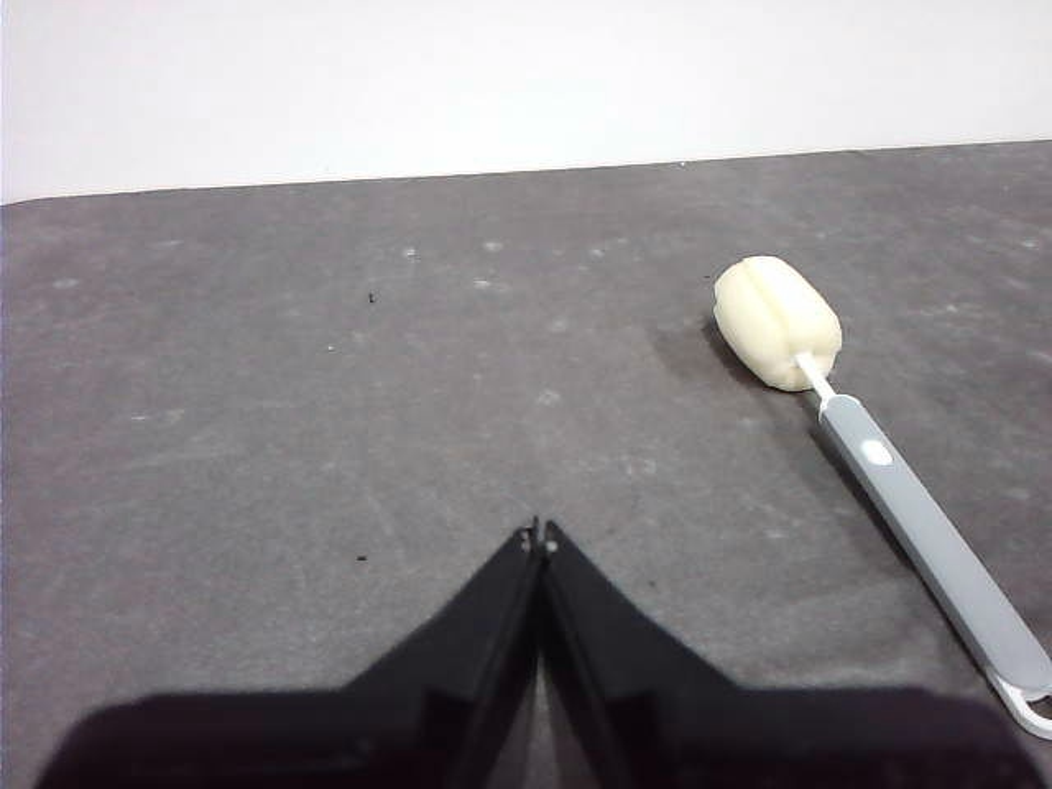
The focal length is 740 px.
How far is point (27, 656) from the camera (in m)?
0.255
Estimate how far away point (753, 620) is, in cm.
26.8
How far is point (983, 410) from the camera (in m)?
0.386
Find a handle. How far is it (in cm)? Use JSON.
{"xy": [983, 617], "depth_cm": 25.4}
